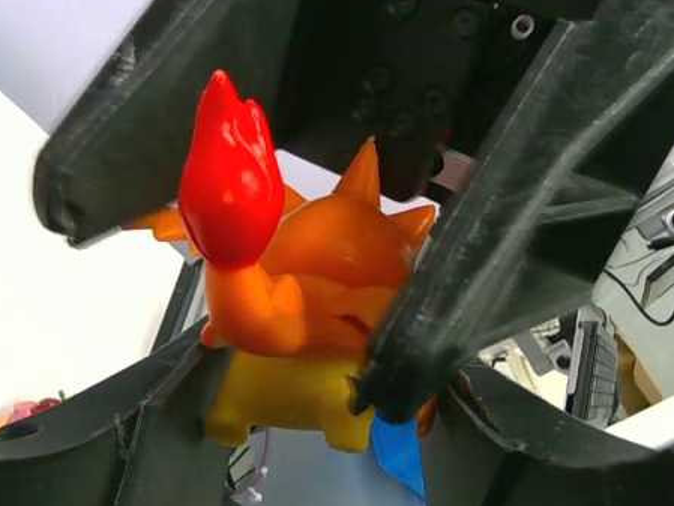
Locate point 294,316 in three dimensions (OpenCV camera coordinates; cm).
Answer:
(-0.7, 1.0, 9.5)

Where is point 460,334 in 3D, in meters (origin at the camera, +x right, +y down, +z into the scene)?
(0.017, 0.011, 0.081)

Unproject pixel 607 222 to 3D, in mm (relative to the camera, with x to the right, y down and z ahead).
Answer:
(50, -5, 107)

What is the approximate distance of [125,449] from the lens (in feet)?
0.239

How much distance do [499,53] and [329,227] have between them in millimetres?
62

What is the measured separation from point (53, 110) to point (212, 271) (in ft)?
2.537

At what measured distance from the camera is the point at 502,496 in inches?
2.54

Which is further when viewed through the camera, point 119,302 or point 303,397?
point 119,302

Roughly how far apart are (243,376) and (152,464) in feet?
0.087

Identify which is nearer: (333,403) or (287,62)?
(333,403)

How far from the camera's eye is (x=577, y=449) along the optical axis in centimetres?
6.6

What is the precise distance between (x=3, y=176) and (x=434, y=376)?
0.652 meters

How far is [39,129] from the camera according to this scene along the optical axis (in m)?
0.712

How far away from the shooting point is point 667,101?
97 mm

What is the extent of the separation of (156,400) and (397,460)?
2.803ft

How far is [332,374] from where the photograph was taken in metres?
0.104

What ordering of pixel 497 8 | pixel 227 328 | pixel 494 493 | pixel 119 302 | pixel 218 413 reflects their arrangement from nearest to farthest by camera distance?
pixel 494 493 < pixel 227 328 < pixel 218 413 < pixel 497 8 < pixel 119 302

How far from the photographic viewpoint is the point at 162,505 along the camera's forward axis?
0.285 ft

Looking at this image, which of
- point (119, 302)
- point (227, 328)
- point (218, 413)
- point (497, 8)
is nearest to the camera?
point (227, 328)

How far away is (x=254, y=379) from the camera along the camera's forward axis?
105 millimetres

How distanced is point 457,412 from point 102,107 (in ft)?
0.233

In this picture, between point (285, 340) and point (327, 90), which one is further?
point (327, 90)

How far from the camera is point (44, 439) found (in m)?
0.069
